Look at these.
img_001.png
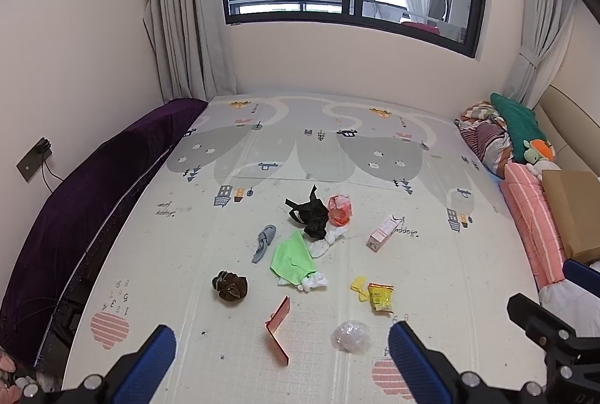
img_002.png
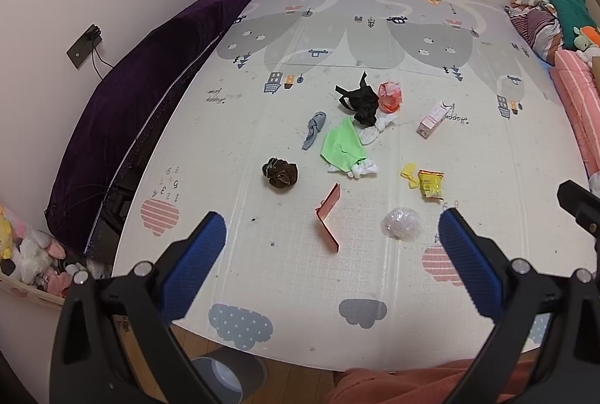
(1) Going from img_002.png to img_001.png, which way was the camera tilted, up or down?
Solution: up
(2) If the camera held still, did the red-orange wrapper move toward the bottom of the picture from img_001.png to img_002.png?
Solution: no
